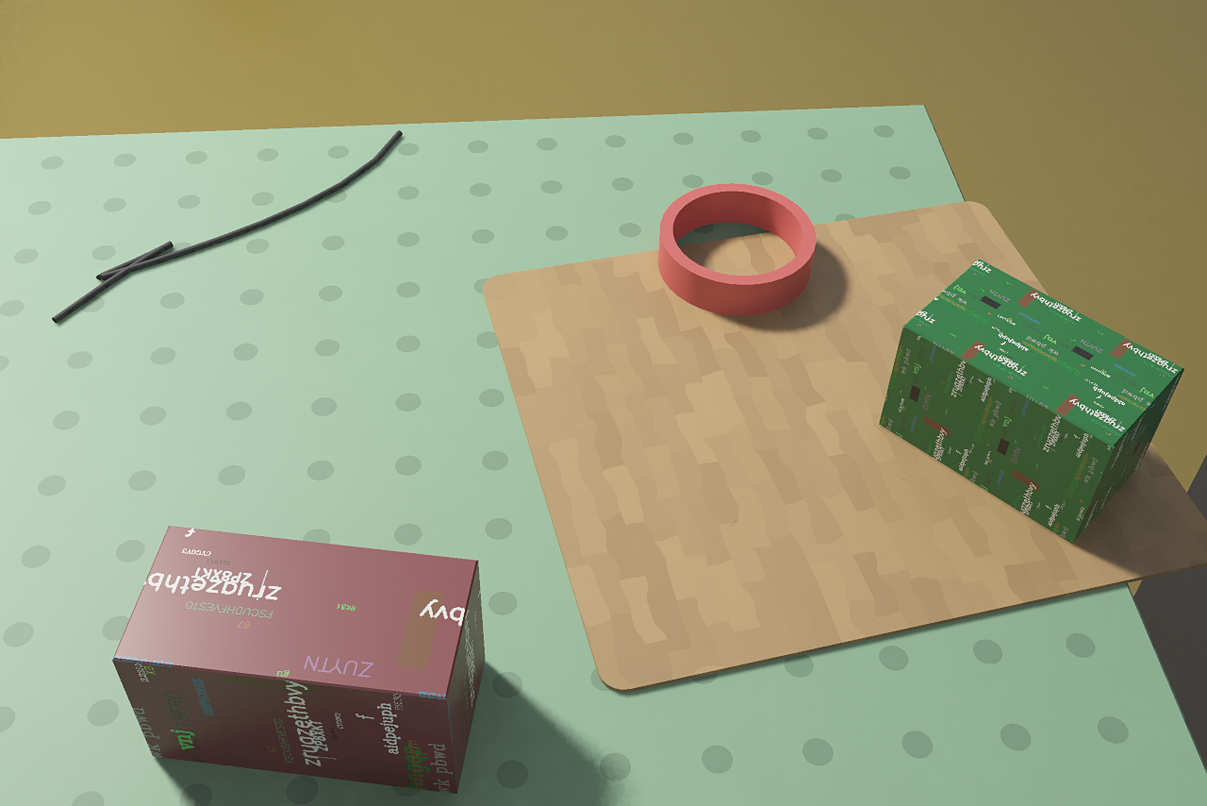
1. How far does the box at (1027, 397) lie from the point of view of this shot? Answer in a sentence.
The box at (1027, 397) lies at roughly 66.5 cm from the camera.
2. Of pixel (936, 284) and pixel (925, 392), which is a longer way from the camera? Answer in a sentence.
Of the pair pixel (936, 284) and pixel (925, 392), the one farther out is pixel (936, 284).
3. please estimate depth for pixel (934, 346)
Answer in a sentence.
The scene depth at pixel (934, 346) is 68.9 cm.
